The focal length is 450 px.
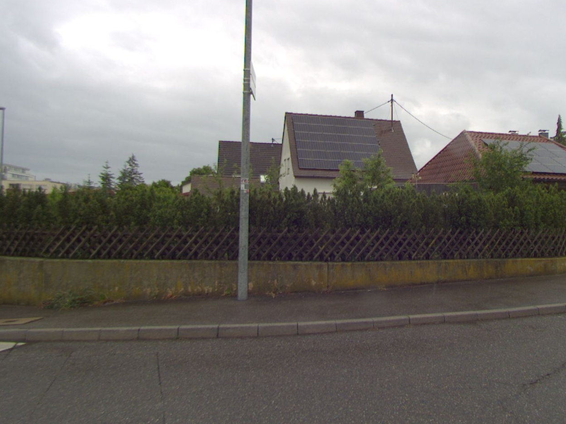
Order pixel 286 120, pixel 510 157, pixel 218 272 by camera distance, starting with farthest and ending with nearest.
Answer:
pixel 286 120 > pixel 510 157 > pixel 218 272

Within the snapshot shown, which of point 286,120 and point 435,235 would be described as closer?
point 435,235

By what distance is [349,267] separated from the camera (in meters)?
7.82

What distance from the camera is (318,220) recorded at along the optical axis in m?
8.37

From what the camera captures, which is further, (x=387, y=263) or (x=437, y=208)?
(x=437, y=208)

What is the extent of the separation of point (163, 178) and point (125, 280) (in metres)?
34.3

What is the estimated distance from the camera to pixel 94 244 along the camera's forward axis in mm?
8340

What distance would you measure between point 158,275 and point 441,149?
60.0 ft

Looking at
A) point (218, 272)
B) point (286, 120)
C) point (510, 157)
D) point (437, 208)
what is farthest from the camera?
point (286, 120)

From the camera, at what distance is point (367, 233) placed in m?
7.94

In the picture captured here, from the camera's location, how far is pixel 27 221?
29.3 ft

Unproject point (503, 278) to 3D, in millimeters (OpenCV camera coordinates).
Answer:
(4293, 1247, 8325)

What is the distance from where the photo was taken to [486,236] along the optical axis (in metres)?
8.46

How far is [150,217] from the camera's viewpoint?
8.41m

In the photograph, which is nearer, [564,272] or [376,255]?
[376,255]

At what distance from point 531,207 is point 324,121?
84.4 ft

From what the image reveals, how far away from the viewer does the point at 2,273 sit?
28.6ft

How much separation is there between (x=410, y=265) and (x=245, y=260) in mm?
3016

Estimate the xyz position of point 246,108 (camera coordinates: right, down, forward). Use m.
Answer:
(-0.59, -1.63, 7.43)

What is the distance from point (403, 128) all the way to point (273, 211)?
2889 cm

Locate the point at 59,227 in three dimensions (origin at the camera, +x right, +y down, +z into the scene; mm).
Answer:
(-3896, 259, 8426)

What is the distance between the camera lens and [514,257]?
854cm

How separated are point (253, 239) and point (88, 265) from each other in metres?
2.85
